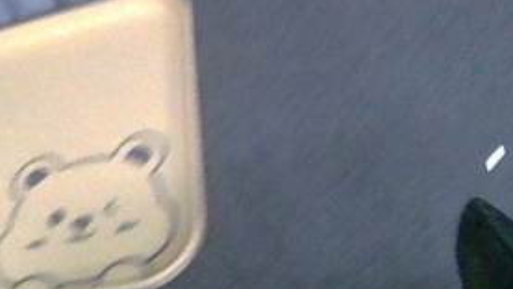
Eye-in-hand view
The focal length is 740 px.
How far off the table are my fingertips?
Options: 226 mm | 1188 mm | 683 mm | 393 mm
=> 226 mm
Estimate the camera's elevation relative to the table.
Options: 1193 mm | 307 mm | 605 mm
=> 307 mm
